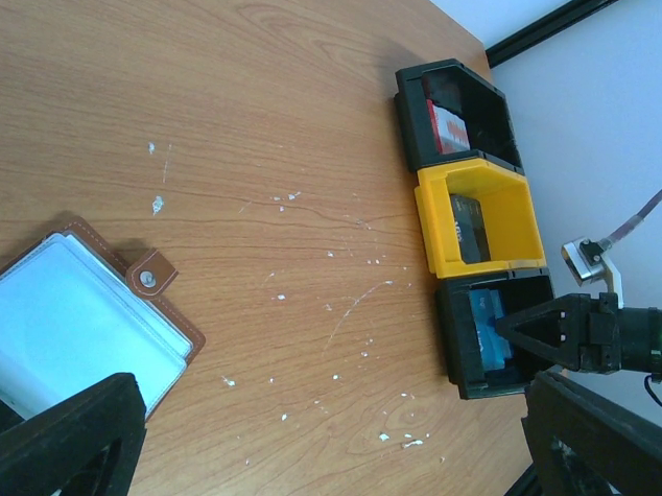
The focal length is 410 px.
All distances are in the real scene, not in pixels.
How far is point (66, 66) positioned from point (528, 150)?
30.95 inches

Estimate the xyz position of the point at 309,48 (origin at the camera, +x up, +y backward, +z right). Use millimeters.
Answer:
(199, -405, -21)

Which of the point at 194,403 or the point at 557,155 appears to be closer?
the point at 194,403

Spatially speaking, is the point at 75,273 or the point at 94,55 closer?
the point at 75,273

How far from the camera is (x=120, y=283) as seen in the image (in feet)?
0.713

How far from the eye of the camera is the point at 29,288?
0.614 feet

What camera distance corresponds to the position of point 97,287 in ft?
0.683

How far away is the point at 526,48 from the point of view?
31.45 inches

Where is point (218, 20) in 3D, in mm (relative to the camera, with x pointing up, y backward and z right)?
(185, -328, -91)

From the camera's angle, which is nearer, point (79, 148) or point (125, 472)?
point (125, 472)

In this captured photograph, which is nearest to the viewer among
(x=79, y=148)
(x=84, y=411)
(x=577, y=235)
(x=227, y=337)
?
(x=84, y=411)

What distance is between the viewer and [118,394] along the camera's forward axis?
3.52 inches

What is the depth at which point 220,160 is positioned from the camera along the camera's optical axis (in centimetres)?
29.8

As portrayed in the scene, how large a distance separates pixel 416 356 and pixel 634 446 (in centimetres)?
35.4

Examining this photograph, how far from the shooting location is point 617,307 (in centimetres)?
35.4

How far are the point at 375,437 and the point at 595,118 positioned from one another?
27.39 inches

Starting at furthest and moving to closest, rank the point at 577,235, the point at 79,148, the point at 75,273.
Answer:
the point at 577,235 → the point at 79,148 → the point at 75,273

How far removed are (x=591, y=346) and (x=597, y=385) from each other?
45.4cm

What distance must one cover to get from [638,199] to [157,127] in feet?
2.466

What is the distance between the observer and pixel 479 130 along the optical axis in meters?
0.586

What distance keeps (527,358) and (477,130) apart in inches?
12.78

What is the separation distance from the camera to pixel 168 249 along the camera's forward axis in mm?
254

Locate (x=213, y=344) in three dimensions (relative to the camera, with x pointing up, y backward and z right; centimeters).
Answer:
(-6.1, -26.0, -7.5)
